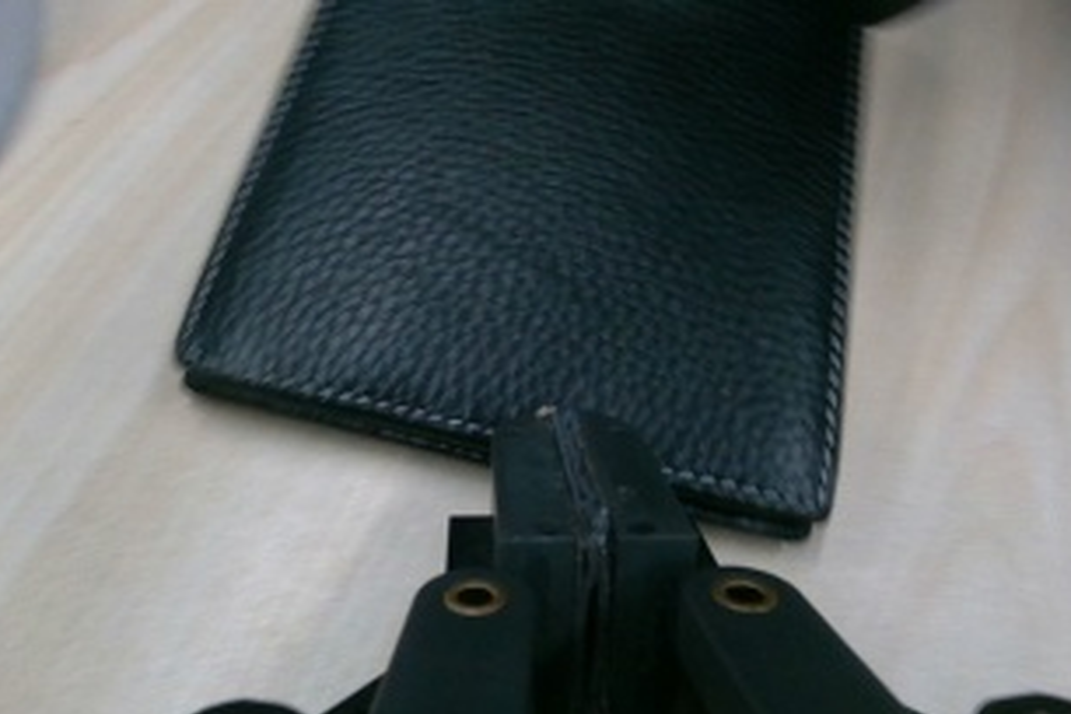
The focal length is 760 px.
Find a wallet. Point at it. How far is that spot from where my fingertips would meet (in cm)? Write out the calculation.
Where the fingertips would meet: pixel (565, 470), depth ≈ 11.4 cm
Wallet: pixel (540, 222), depth ≈ 12.7 cm
Ahead = object depth − fingertip depth = 12.7 − 11.4 = 1.3 cm
Right of the fingertips ≈ -0.3 cm
Down from the fingertips ≈ -4.1 cm
Distance = √(ahead² + right² + down²) = √(1.3² + (-0.3)² + (-4.1)²) = 4.3 cm
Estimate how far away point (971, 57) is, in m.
0.153
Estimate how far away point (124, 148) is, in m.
0.142
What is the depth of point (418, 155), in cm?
13.1
